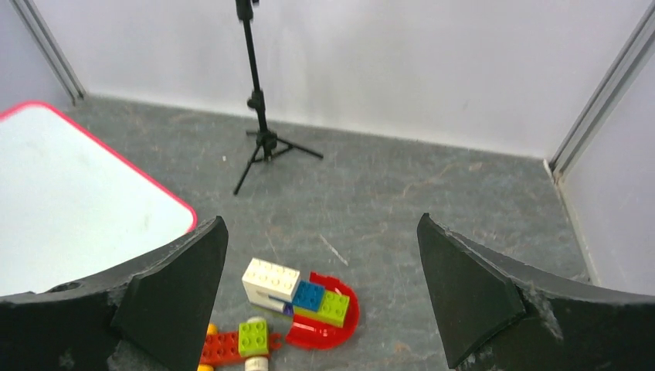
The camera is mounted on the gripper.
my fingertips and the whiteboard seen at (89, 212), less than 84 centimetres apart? yep
